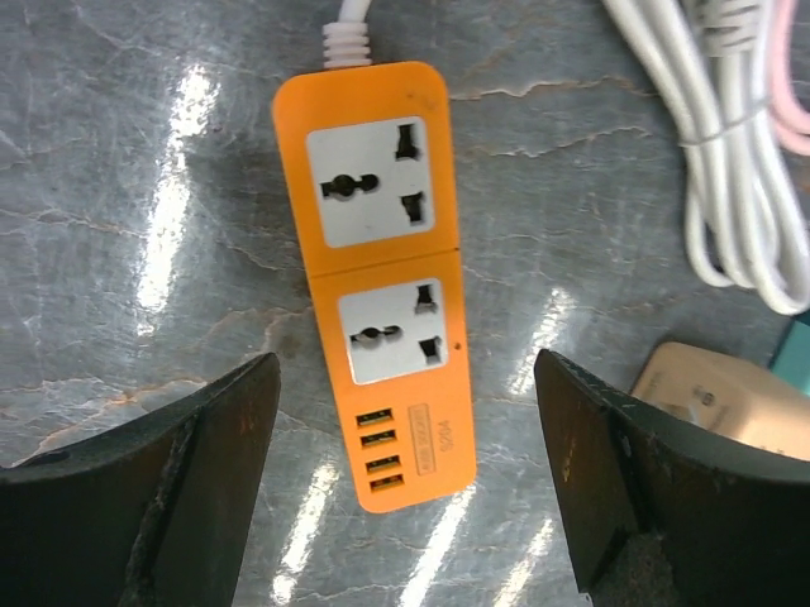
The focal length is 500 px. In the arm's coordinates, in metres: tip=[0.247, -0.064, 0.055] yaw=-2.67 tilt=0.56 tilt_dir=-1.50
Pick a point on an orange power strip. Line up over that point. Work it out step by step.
Orange power strip: at (381, 280)
Where the gripper would land: (394, 341)
Gap right in the picture ≈ -0.004 m
Gap up in the picture ≈ 0.022 m
Picture right, in the arm's axes = (cos(yaw), sin(yaw)) = (cos(-2.67), sin(-2.67)) = (-0.891, -0.454)
Picture up, in the arm's axes = (-sin(yaw), cos(yaw)) = (0.454, -0.891)
Move = gap right · picture right + gap up · picture up = -0.004 · (-0.891, -0.454) + 0.022 · (0.454, -0.891) = (0.014, -0.018) m
Target = tip + move = (0.247, -0.064) + (0.014, -0.018) = (0.261, -0.082) m
Length of the move = √(0.014² + (-0.018)²) = 0.023 m
Lined up before the move (within 0.02 m)? 0.023 ≥ 0.02, so no
